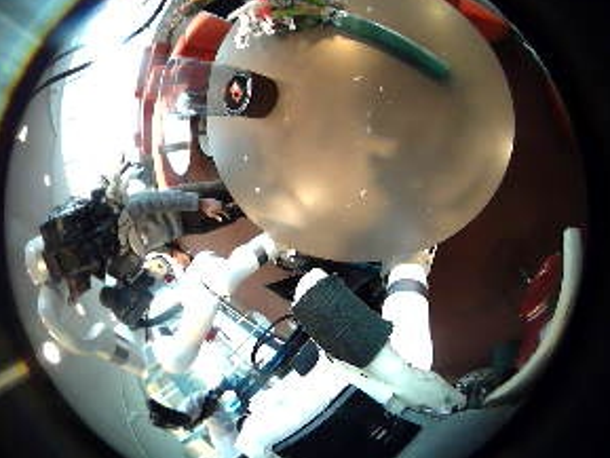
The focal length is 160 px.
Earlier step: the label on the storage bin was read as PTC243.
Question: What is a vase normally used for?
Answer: Holding flowers

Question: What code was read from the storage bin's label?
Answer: PTC243

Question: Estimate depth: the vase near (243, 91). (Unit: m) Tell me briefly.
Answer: Somewhere near 0.246 meters.

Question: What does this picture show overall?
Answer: A fisheye view of a room with a large round table, a green vase of flowers lying across it, red seats and white robotic equipment beside it.

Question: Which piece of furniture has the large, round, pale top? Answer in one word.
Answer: Table

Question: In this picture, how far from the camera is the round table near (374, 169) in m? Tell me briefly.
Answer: Around 0.292 meters.

